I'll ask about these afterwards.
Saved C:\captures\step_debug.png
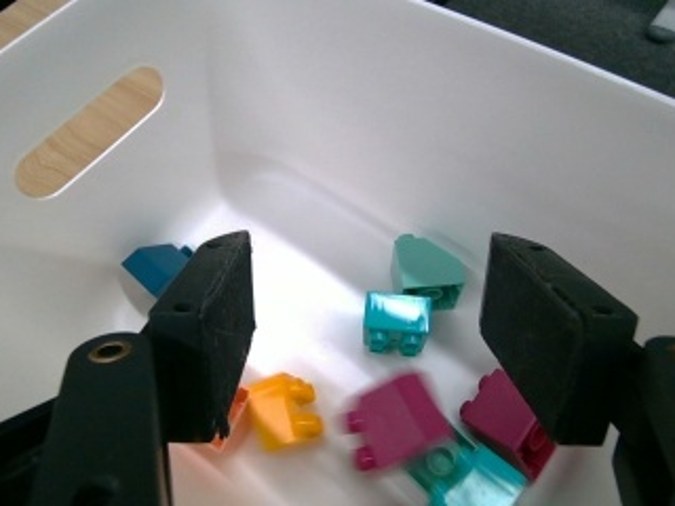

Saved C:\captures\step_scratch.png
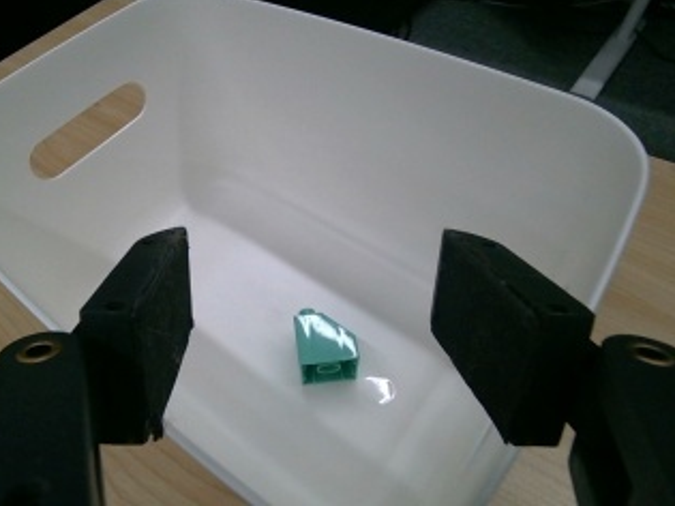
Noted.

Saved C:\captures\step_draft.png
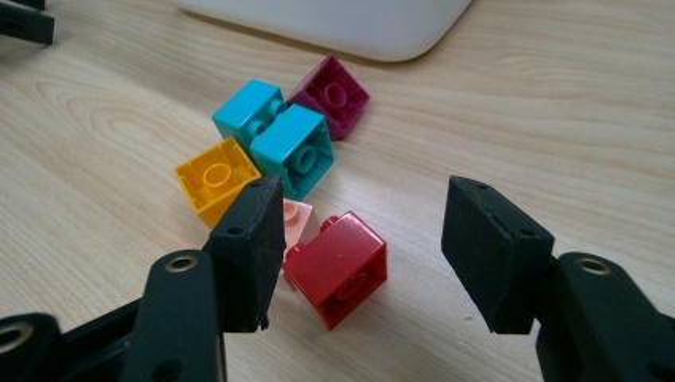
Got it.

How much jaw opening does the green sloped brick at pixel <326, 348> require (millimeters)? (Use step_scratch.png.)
About 31 millimeters, judging by the image.
